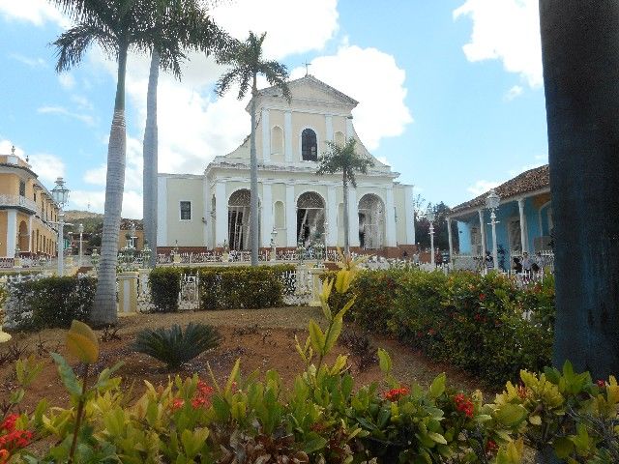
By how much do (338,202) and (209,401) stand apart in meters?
29.3

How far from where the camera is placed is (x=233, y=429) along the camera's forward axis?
1172 mm

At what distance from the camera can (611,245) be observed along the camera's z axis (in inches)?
83.9

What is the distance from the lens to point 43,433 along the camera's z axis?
1.24 meters

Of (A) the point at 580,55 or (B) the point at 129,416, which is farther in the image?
(A) the point at 580,55

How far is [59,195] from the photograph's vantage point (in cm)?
1241

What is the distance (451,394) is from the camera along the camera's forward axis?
1.51 m

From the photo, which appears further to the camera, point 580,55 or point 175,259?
point 175,259

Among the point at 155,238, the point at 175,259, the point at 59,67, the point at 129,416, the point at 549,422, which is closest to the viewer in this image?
the point at 129,416

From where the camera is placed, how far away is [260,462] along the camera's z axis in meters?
1.05

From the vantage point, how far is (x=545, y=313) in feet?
13.5

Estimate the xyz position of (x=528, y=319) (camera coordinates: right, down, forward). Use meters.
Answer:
(2.17, 0.87, 4.36)

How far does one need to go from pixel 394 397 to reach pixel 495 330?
11.6 feet

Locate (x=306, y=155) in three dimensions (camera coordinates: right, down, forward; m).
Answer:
(-0.24, -5.54, 31.67)

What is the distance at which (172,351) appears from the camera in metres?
5.14

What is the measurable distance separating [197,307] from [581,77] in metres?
9.60

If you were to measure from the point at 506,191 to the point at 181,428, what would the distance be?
62.5 ft

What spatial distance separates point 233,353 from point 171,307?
4.87m

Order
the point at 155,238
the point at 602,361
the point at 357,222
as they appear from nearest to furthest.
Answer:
the point at 602,361
the point at 155,238
the point at 357,222

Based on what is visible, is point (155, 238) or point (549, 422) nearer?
point (549, 422)

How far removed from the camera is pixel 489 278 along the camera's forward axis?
479 centimetres

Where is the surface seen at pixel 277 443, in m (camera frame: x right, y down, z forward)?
(-0.08, 0.54, 1.11)

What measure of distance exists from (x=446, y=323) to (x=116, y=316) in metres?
6.56
